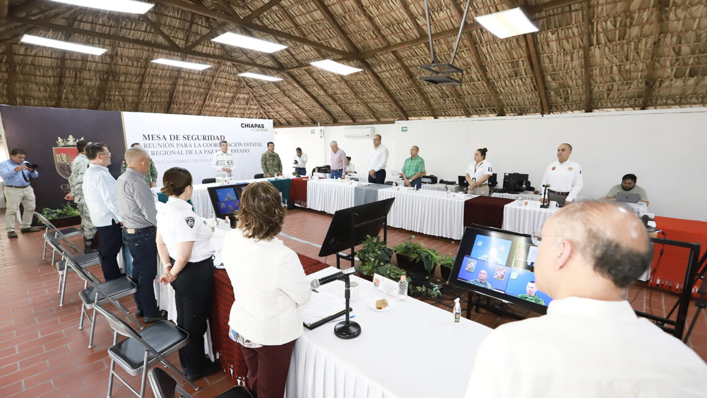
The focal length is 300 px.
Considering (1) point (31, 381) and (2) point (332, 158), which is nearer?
(1) point (31, 381)

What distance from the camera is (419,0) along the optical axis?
6098mm

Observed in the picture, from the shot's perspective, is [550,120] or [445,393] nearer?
[445,393]

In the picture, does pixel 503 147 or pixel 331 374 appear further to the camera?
pixel 503 147

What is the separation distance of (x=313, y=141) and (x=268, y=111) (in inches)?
102

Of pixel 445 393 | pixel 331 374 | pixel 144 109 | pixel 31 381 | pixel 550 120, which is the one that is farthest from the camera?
pixel 144 109

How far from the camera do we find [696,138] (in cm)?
617

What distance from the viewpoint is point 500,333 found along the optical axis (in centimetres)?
64

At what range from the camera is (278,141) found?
51.5 feet

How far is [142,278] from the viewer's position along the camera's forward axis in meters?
2.80

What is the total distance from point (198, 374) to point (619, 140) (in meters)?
9.04

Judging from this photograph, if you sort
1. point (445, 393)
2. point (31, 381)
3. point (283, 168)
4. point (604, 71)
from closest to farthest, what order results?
point (445, 393), point (31, 381), point (604, 71), point (283, 168)

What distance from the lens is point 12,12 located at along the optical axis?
5.44 metres

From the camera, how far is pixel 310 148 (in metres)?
14.1

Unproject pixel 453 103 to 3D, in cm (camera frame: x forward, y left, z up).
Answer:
(904, -295, 283)

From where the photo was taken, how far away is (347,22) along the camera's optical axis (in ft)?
23.9

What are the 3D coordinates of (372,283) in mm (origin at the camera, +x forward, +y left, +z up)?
(2176, -135, -602)

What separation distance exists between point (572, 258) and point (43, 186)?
31.5 feet

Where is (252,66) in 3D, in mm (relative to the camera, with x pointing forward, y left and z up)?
(10078, 3332, 4367)

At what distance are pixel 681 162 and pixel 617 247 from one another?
28.1 ft

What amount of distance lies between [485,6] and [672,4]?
282 cm

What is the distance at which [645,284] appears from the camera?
12.8 feet

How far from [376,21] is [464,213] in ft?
16.0
